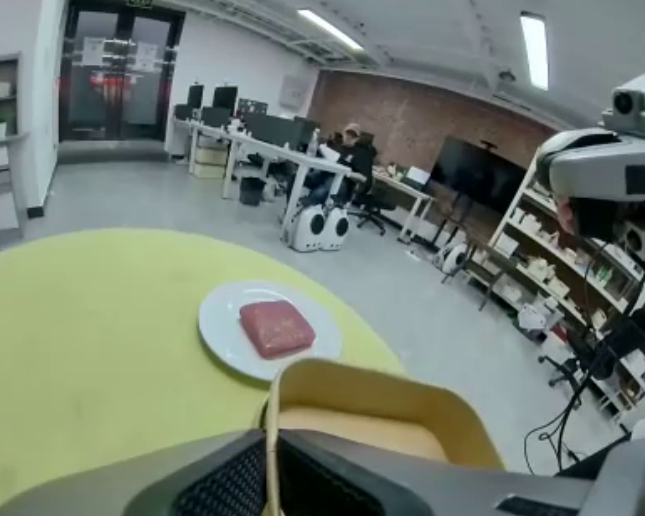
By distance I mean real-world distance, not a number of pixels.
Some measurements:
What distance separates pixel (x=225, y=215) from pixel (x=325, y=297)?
About 2.32m.

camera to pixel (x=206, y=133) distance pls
About 3.00m.

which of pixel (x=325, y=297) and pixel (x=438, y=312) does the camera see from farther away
Pixel (x=438, y=312).

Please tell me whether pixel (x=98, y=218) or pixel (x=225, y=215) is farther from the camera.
Pixel (x=225, y=215).

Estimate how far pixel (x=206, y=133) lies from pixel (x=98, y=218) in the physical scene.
About 1.92m.

